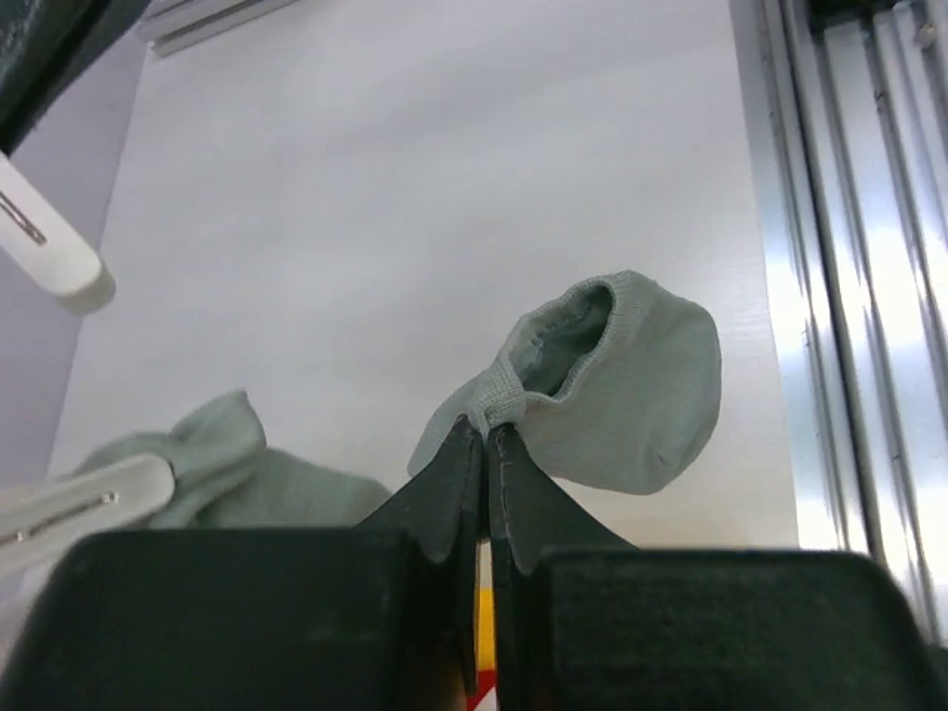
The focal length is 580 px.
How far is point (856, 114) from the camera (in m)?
0.397
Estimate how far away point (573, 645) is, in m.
0.031
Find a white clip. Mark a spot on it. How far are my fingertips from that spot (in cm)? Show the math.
Where the fingertips would meet: pixel (485, 431), depth ≈ 14.9 cm
White clip: pixel (37, 236), depth ≈ 13.7 cm
Ahead = object depth - fingertip depth = 13.7 - 14.9 = -1.2 cm
Right of the fingertips ≈ -10.7 cm
Down from the fingertips ≈ -4.8 cm
Total distance = √(ahead² + right² + down²) = √((-1.2)² + (-10.7)² + (-4.8)²) = 11.8 cm
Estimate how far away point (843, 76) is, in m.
0.408
